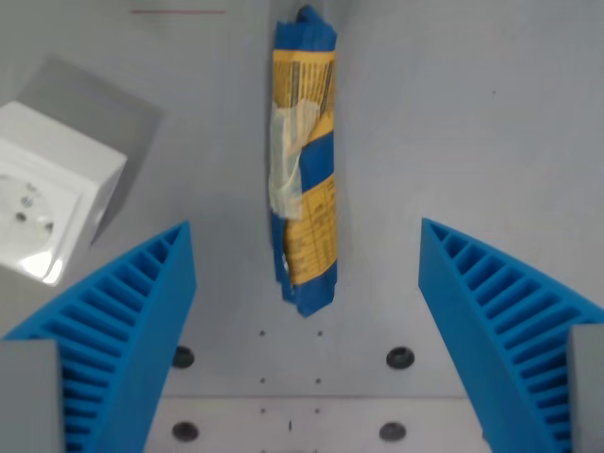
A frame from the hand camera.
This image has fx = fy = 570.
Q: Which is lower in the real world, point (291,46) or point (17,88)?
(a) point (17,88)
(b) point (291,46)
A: (a)
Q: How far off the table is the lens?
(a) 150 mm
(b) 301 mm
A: (b)
